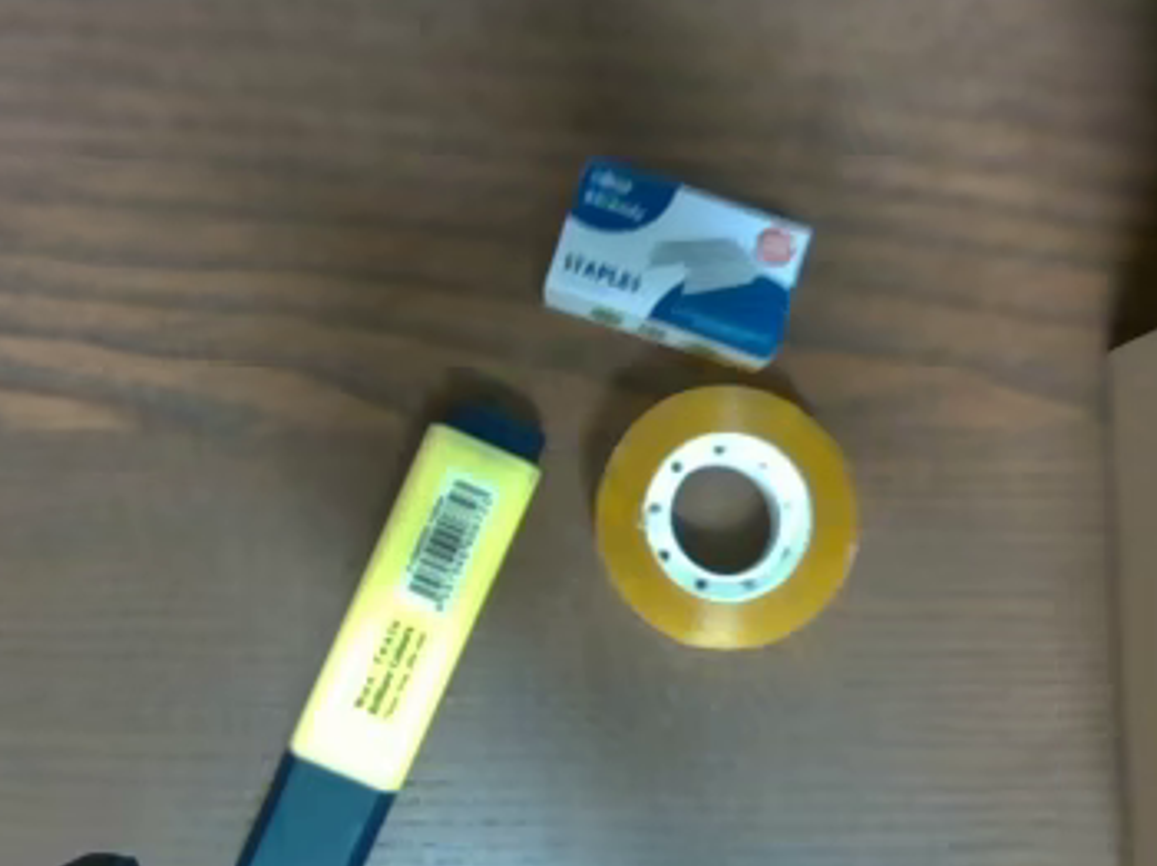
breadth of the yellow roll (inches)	2
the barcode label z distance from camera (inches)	9
